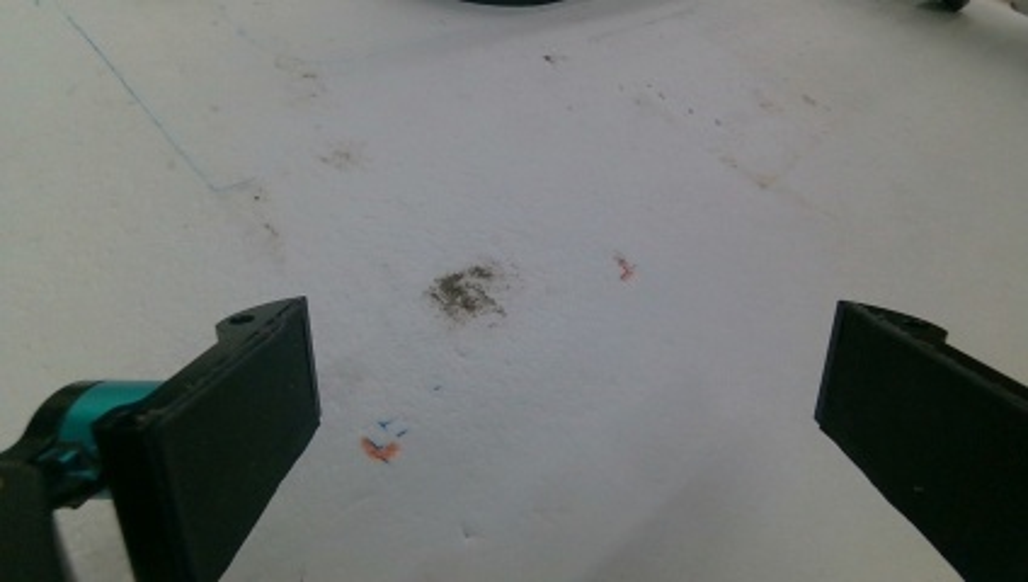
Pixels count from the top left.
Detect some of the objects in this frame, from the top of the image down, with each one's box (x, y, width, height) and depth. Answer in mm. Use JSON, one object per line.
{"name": "black plastic part", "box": [95, 298, 225, 284], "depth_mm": 68}
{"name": "black plastic part", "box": [817, 303, 211, 279], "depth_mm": 86}

